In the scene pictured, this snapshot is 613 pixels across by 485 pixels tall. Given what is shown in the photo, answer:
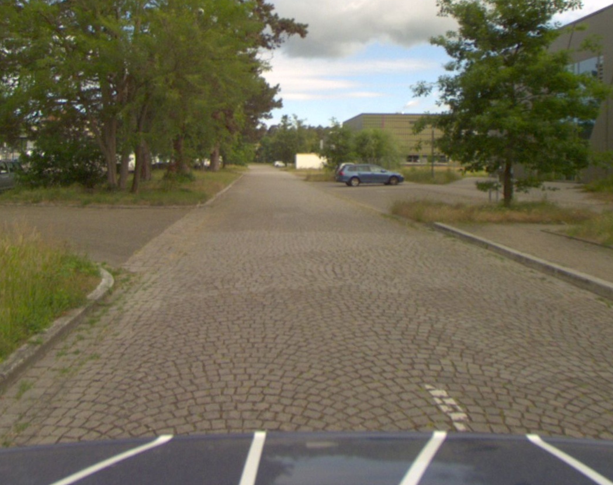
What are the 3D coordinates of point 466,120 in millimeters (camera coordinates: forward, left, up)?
(14361, -4182, 3310)

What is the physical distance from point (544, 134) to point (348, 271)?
7.87m

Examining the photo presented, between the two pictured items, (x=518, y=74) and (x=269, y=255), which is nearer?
(x=269, y=255)

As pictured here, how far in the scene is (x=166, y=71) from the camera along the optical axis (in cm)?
1467

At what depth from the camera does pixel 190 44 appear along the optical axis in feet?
55.4

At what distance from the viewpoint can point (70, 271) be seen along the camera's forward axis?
719 centimetres

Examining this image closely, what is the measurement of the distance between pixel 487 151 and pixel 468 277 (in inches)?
269

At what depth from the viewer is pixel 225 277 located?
764 cm

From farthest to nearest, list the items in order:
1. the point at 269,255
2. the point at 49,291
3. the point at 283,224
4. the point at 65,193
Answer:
the point at 65,193 > the point at 283,224 > the point at 269,255 > the point at 49,291

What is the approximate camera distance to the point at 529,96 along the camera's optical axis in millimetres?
14085

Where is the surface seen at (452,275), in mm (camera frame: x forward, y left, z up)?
(8270, -2108, -454)

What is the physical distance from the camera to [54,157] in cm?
1891

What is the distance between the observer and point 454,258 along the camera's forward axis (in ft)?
32.1

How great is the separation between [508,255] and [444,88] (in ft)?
22.0

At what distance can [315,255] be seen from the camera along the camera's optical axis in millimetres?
9420

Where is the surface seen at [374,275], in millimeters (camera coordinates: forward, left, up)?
(7963, -928, -442)

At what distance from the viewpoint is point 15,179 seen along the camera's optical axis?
18732mm

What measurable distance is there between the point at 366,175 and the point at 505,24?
2149 centimetres

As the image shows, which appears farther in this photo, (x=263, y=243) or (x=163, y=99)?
(x=163, y=99)

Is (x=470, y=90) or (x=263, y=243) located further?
(x=470, y=90)

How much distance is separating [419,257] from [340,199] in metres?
14.0

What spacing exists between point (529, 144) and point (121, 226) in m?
11.1

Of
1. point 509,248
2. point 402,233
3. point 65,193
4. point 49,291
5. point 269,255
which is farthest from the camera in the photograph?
point 65,193
